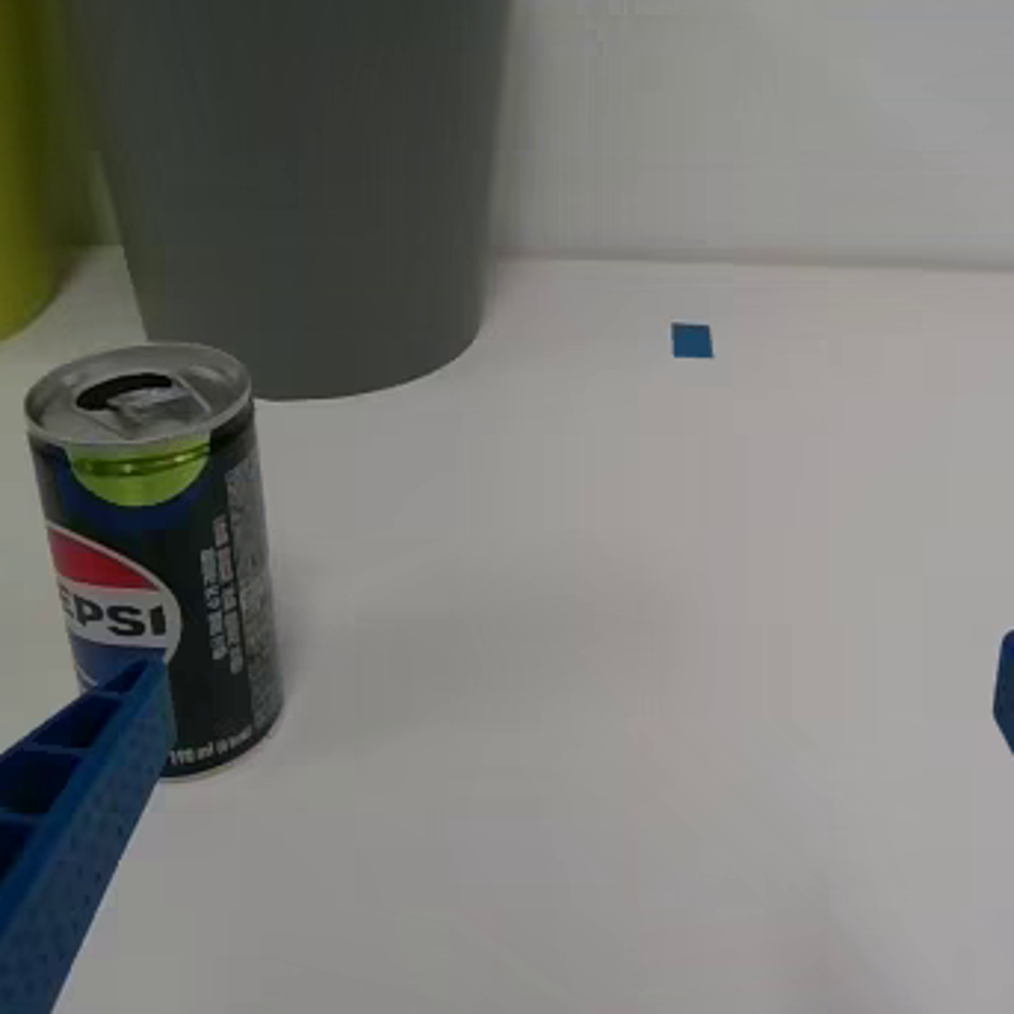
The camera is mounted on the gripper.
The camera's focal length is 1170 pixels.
**In the real world, how wide is the can at x=161, y=557?**
49mm.

**Length of the can at x=161, y=557?**
113mm.

**How far is the can at x=161, y=557 from me, looking through this camera?**
271mm.

